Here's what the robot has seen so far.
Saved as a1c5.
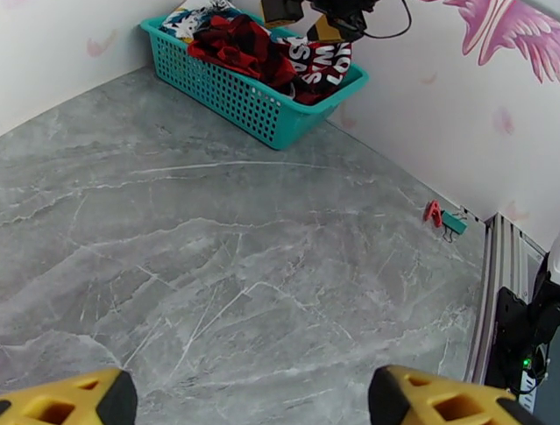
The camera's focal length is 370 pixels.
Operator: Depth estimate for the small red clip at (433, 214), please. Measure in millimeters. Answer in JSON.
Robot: {"answer_mm": 565}
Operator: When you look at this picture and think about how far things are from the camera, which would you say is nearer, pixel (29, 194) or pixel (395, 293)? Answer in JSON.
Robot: {"answer": "pixel (29, 194)"}
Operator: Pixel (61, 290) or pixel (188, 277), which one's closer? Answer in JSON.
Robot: {"answer": "pixel (61, 290)"}
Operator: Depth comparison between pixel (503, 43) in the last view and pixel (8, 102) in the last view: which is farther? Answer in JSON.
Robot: {"answer": "pixel (503, 43) in the last view"}
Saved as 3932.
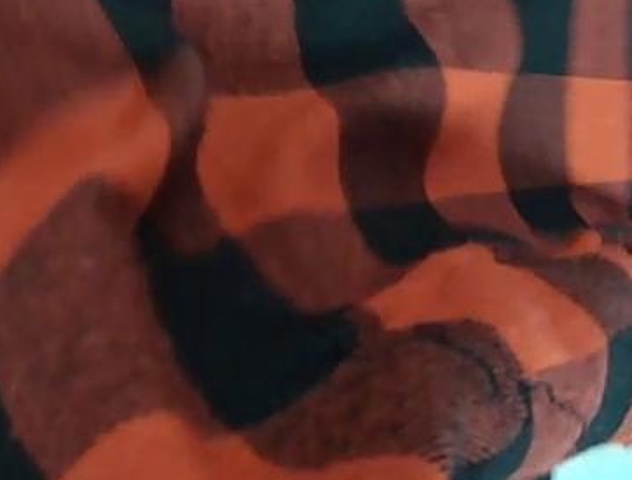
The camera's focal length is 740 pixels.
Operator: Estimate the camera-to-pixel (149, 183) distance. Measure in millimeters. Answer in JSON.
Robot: {"answer_mm": 157}
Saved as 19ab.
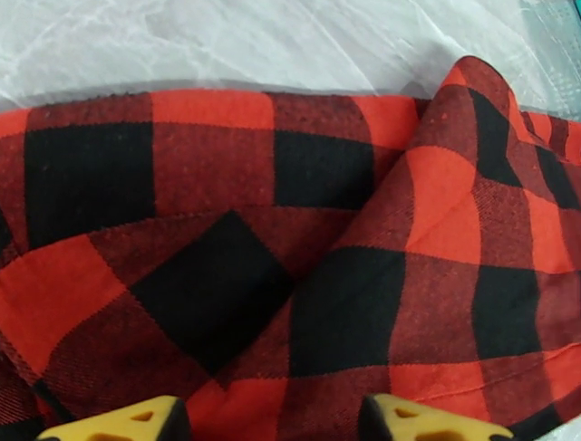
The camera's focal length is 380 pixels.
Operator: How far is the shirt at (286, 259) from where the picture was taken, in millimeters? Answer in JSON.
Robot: {"answer_mm": 118}
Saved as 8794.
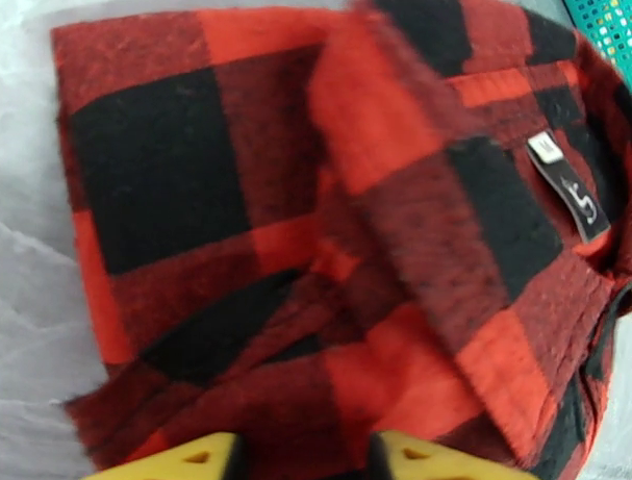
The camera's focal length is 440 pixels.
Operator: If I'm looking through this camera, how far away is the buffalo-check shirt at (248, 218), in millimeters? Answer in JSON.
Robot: {"answer_mm": 111}
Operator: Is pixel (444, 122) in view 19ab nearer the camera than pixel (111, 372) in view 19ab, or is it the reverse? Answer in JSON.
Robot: {"answer": "pixel (111, 372) in view 19ab"}
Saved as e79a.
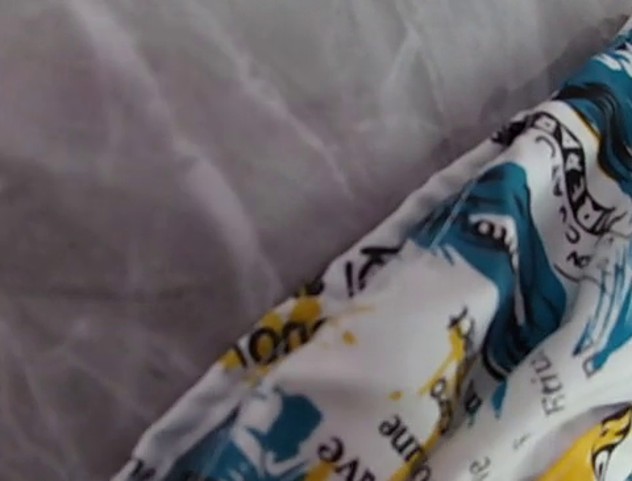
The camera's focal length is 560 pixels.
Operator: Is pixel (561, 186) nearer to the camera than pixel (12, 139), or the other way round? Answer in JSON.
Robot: {"answer": "pixel (12, 139)"}
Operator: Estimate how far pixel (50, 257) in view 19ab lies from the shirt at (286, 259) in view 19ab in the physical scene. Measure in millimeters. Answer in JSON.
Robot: {"answer_mm": 70}
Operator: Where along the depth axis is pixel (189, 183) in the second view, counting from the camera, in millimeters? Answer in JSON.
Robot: {"answer_mm": 171}
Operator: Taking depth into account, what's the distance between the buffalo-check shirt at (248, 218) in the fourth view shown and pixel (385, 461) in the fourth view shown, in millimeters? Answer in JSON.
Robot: {"answer_mm": 67}
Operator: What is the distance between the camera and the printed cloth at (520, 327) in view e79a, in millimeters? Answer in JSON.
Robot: {"answer_mm": 94}
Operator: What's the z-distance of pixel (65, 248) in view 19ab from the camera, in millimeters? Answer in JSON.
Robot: {"answer_mm": 87}
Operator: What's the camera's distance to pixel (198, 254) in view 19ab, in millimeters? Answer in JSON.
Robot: {"answer_mm": 106}
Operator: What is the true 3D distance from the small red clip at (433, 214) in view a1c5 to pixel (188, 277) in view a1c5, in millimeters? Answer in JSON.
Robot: {"answer_mm": 402}
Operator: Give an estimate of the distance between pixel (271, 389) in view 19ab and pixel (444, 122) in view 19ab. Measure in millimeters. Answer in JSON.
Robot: {"answer_mm": 112}
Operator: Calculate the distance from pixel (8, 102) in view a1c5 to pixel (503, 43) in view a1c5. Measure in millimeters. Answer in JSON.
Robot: {"answer_mm": 801}
